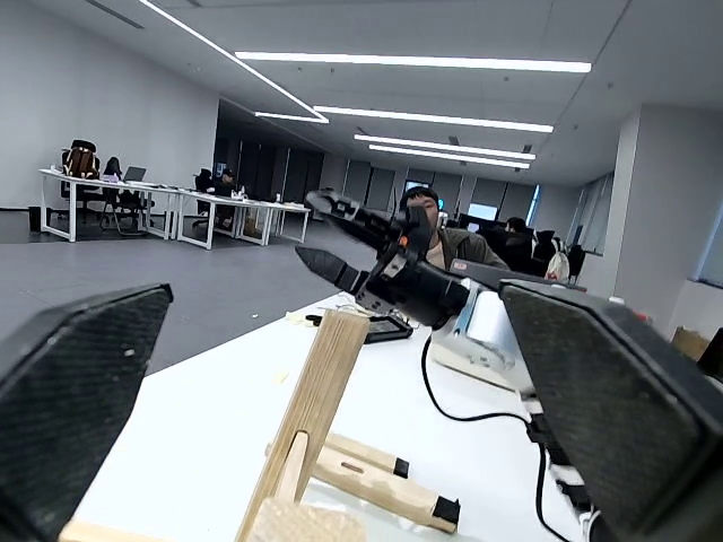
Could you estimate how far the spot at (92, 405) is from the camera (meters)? Roughly 0.065 m from the viewpoint.
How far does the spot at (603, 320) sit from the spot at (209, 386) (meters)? Just about 0.614 m.
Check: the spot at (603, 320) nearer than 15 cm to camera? Yes.
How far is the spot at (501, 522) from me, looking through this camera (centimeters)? 41.5 cm from the camera.
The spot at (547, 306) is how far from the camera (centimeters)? About 7.5 cm.
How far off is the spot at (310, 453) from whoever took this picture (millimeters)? I'd say 258 mm.
